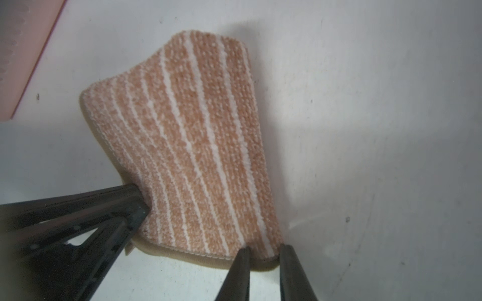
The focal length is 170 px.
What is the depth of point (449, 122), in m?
0.072
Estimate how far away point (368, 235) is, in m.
0.085
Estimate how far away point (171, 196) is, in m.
0.107
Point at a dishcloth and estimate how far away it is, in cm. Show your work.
Location: (171, 115)
Opposite edges: (159, 49), (198, 263)
Size in the image = sqrt((198 - 159)**2 + (263 - 49)**2) = 218 px
Actual size ~ 11.4 cm
Distance = focal length * actual size / size in the image = 170 * 11.4 / 218 = 8.9 cm
